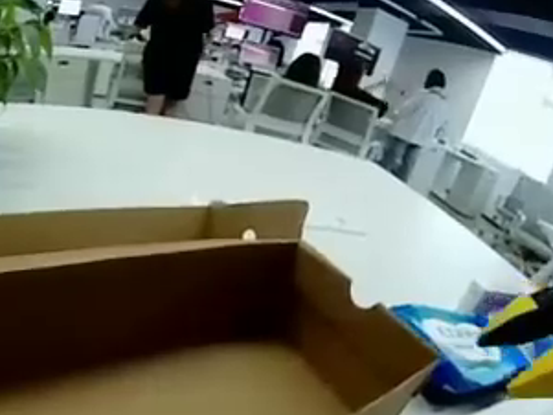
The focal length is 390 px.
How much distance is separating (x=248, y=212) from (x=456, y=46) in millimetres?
6729

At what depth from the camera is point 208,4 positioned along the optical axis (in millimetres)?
2534

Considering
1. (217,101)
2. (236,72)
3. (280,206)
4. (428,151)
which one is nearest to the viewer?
(280,206)

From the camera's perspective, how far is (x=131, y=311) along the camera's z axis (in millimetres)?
246

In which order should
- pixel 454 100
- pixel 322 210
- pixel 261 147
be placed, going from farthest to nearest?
pixel 454 100
pixel 261 147
pixel 322 210

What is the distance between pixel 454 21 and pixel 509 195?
284.3 centimetres

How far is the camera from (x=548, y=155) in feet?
13.828

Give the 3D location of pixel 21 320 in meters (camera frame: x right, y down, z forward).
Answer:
(-0.157, 0.061, 0.192)

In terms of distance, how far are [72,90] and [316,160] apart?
2.533m

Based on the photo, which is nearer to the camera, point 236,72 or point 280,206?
point 280,206

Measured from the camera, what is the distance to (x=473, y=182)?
4258mm

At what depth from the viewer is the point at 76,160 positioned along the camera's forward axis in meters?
0.594

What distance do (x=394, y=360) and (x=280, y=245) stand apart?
127 millimetres

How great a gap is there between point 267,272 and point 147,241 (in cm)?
15.5

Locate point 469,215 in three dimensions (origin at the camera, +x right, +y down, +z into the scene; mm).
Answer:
(2302, 26, 4257)

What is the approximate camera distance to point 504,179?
14.898 feet

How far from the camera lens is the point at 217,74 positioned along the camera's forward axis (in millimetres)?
3135

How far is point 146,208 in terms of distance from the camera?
397 mm

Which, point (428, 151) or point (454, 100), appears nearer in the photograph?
point (428, 151)

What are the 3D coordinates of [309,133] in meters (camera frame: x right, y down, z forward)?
(0.233, -0.538, 2.749)

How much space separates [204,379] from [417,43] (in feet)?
24.137

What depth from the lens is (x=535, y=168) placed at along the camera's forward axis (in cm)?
434.0

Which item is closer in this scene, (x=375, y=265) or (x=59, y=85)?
(x=375, y=265)
